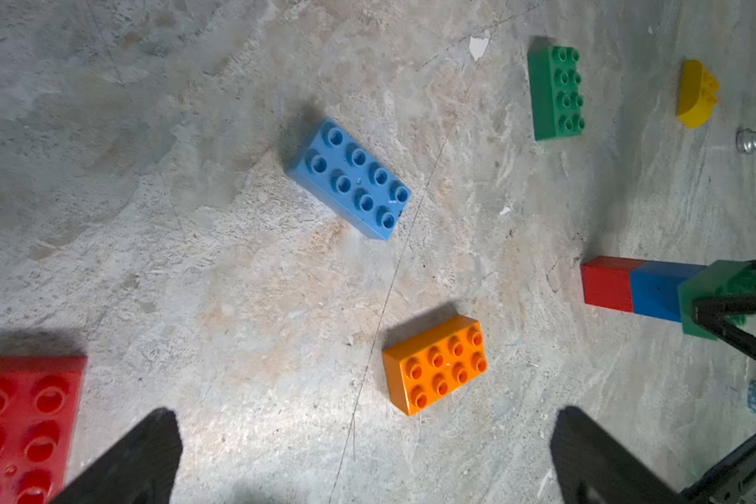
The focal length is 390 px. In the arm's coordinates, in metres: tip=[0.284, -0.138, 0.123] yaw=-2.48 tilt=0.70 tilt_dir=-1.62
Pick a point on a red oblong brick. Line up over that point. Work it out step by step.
Red oblong brick: pixel (14, 438)
Going straight down, the gripper lands at: (255, 318)
Offset right in the image: about -0.089 m
Offset up in the image: about -0.025 m
Image right, in the arm's axes = (cos(yaw), sin(yaw)) = (cos(-2.48), sin(-2.48)) = (-0.789, -0.614)
Image up, in the arm's axes = (-sin(yaw), cos(yaw)) = (0.614, -0.789)
Move = offset right * image right + offset up * image up = -0.089 * (-0.789, -0.614) + (-0.025) * (0.614, -0.789) = (0.055, 0.074) m
Goal = tip + move = (0.284, -0.138) + (0.055, 0.074) = (0.339, -0.064) m
Length of the move = sqrt(0.055^2 + 0.074^2) = 0.092 m
Already lined up (within 0.02 m)? 0.092 >= 0.02, so no
